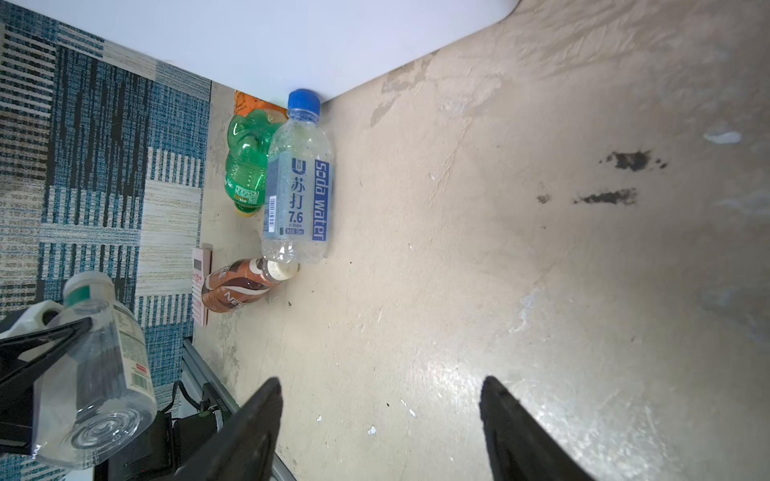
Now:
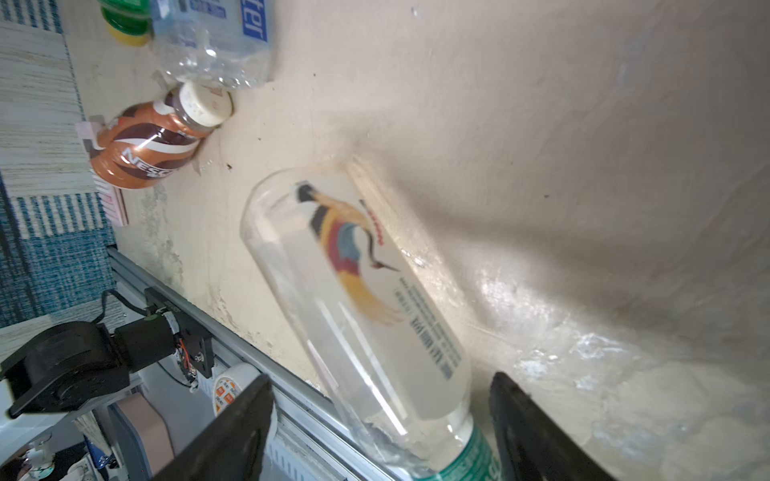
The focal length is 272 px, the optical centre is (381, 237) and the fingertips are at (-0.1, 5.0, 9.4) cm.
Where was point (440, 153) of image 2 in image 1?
[425, 334]
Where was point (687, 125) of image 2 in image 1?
[563, 356]
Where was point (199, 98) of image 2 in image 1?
[279, 267]
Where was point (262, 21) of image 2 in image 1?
[324, 230]
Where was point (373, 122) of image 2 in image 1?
[384, 302]
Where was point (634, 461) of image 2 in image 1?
out of view
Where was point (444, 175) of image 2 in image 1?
[428, 350]
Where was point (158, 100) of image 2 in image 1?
[253, 262]
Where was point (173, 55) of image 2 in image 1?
[270, 252]
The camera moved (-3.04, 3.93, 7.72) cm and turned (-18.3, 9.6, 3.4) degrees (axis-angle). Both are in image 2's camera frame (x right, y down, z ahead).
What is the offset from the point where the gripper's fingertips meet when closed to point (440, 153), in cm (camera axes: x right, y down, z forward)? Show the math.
Match in image 1: (425, 334)
Lens distortion: small, but non-square pixels can throw off triangulation
Depth: about 13.8 cm
Right of the camera: about 3.0 cm
Down from the camera: about -4.0 cm
Offset = (right, down, depth) - fingertips = (3.0, -4.0, 13.8) - (-0.1, 5.0, 9.4) = (3.1, -9.0, 4.4) cm
Would the fingertips close on that exact spot? no
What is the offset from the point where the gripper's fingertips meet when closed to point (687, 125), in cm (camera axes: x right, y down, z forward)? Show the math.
Match in image 1: (563, 356)
Lens distortion: small
Corrected for the turn = (563, 356) rotated by (18.3, -9.6, -3.4) degrees = (496, 249)
Disparity in x = 496 - 687 = -191 px
Pixels from centre = 496 - 381 = 115 px
Depth = (focal length * move right - pixels from centre * move ahead) / disparity = (272 * (-3.04) - 115 * 7.72) / (-191) = (-826.88 - 887.8) / (-191) = -1714.68 / (-191) = 9.0 cm
Right of the camera: about 10.2 cm
Down from the camera: about -3.5 cm
Offset = (right, down, depth) - fingertips = (10.2, -3.5, 9.0) - (-0.1, 5.0, 9.4) = (10.3, -8.5, -0.4) cm
Would the fingertips close on that exact spot? no
